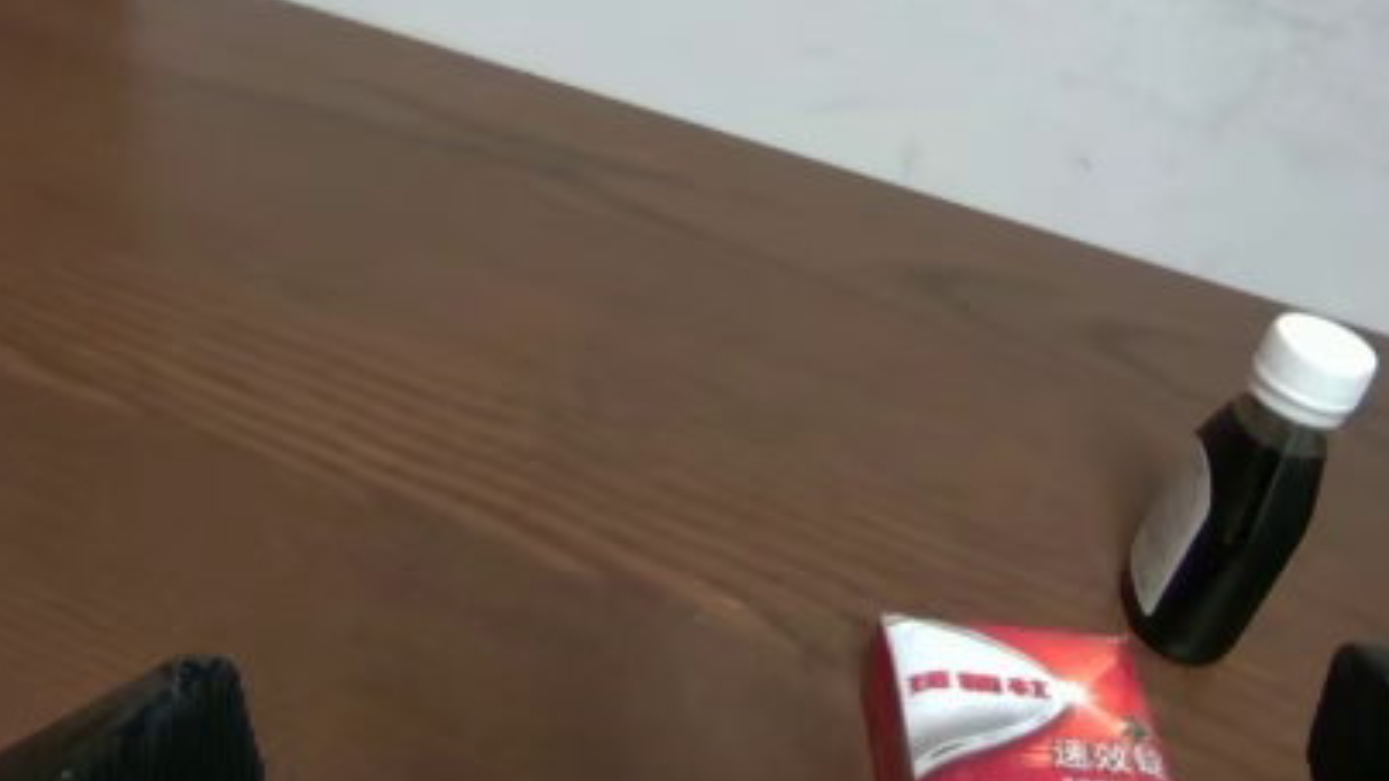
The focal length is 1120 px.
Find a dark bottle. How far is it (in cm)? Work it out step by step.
Location: (1239, 517)
Endpoints: (1149, 646), (1346, 326)
Apparent span = √((1346 − 1149)² + (646 − 326)²) = 376 px
Physical span ≈ 11.6 cm
Depth = focal length × physical span ÷ apparent span = 1120 × 11.6 ÷ 376 = 34.6 cm
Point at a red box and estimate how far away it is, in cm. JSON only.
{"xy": [1046, 775], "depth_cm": 25.8}
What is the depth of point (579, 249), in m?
0.492
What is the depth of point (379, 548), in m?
0.326
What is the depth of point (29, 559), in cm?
29.7
